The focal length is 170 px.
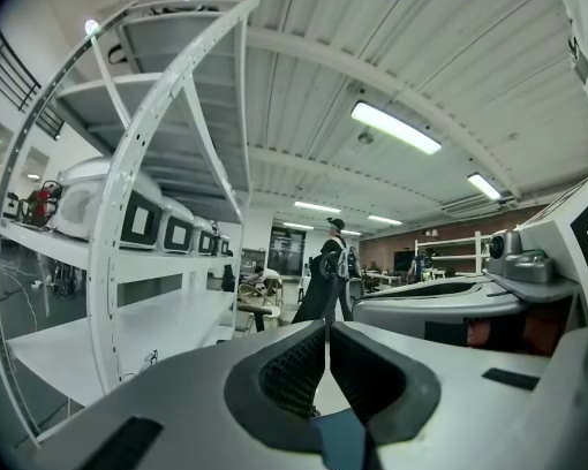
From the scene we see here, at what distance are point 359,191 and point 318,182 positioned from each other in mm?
997

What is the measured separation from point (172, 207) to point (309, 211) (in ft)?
14.893

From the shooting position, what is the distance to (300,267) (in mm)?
5369

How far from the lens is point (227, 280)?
3493 mm

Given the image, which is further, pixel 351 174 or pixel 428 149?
pixel 351 174

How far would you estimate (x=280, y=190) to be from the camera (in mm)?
4685

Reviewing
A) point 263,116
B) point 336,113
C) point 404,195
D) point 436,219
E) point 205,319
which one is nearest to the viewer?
point 205,319

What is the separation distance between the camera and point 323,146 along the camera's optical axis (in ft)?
8.625

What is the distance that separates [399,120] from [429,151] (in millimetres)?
649

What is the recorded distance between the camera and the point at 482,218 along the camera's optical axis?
2842mm

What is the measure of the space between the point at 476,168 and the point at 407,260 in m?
3.153

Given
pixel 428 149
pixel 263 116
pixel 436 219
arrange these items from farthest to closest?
pixel 436 219 → pixel 263 116 → pixel 428 149

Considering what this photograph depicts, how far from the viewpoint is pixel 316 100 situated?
69.30 inches

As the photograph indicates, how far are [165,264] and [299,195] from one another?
15.033 ft

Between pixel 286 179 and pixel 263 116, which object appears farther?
pixel 286 179

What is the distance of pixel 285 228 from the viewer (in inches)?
212.52

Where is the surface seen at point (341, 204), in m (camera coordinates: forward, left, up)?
(4.767, -1.346, 0.880)

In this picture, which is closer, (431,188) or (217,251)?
(217,251)

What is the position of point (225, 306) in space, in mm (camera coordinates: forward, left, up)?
(1405, 594, -604)

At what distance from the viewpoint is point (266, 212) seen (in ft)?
18.352

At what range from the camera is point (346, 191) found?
13.278 ft

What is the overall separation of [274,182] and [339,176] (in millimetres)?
1729

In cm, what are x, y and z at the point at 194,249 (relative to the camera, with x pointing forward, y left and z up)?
(101.8, 60.9, -8.6)
